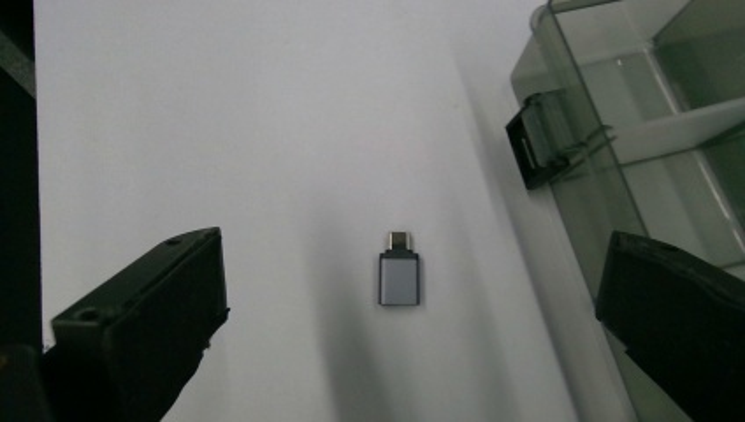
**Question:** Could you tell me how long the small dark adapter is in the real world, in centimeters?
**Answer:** 2.6

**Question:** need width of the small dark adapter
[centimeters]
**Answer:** 1.4

